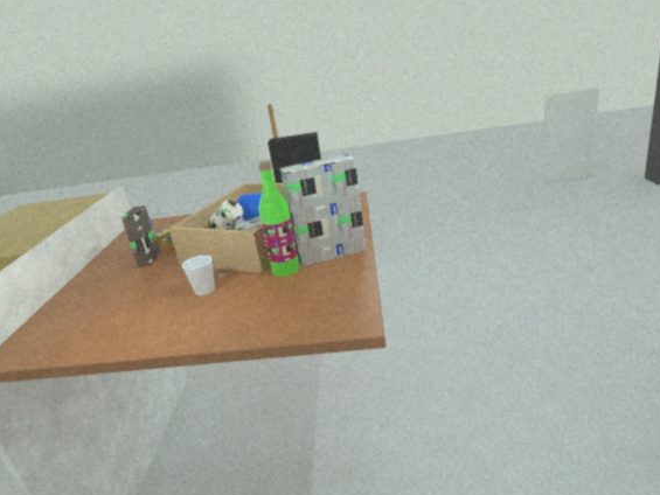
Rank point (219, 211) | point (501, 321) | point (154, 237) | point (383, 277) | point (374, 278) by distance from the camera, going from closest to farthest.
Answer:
point (374, 278)
point (219, 211)
point (154, 237)
point (501, 321)
point (383, 277)

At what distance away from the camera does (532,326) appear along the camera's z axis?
7.339 ft

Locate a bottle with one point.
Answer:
(277,225)

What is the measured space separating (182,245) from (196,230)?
0.088 meters

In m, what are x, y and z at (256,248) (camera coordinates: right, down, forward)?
(-0.198, 0.001, 1.270)

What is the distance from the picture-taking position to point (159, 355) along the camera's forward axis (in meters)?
1.014

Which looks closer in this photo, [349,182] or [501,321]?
[349,182]

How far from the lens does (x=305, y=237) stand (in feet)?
4.176

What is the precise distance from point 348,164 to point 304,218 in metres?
0.183

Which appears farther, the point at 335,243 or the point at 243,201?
the point at 243,201

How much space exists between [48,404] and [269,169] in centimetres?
88.9

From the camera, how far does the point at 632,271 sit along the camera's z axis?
2536mm

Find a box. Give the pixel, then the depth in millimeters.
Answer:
(140, 236), 1410 millimeters

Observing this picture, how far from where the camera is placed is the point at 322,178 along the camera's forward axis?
4.012 feet

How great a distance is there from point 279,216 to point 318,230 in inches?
4.98

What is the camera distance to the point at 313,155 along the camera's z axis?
281.0 centimetres

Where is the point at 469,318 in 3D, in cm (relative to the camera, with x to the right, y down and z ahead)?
(68.0, 34.5, 236.1)

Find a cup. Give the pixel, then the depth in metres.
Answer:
[200, 274], 1.201 metres

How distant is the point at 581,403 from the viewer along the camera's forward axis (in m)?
1.790

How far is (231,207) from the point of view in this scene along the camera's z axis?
140.5 cm
